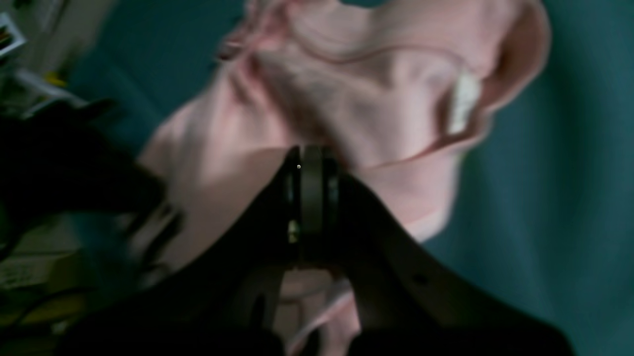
Range to the spot at pixel (529, 93)?
Answer:
Roughly 0.144 metres
The spot at pixel (529, 93) to the spot at pixel (505, 114), how far?
Answer:
Roughly 0.016 metres
Estimate the camera's range to the spot at pixel (497, 140).
Answer:
Roughly 0.145 metres
How far is it from the spot at pixel (190, 97) over to the spot at pixel (538, 112)?
Answer:
Roughly 0.279 metres
